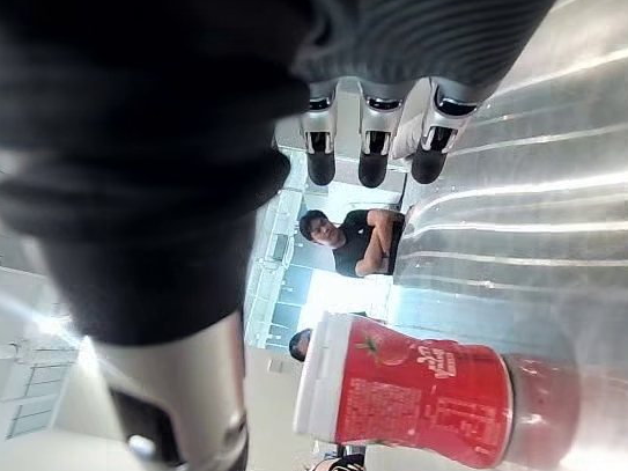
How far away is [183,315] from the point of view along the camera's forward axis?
0.063 m

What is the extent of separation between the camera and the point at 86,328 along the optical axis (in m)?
0.061

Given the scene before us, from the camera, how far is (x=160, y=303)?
61 mm

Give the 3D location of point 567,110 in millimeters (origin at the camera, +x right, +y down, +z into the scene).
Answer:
(136, -67, 186)

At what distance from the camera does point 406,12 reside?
0.070 m

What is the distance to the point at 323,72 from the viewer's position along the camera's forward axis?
8.9 cm

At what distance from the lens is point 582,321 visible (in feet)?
0.469

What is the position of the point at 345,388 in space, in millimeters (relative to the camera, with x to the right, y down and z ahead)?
(13, 65, 147)

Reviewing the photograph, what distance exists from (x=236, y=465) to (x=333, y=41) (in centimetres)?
9.6

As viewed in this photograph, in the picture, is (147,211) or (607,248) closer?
(147,211)

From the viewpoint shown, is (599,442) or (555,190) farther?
(555,190)

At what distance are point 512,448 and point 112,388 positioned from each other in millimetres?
184

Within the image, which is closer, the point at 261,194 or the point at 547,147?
the point at 261,194

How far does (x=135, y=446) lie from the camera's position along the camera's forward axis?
0.233ft

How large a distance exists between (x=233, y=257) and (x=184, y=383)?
1.07 inches

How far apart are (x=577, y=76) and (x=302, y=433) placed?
0.740 feet

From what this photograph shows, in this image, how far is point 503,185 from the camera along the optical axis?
0.797ft
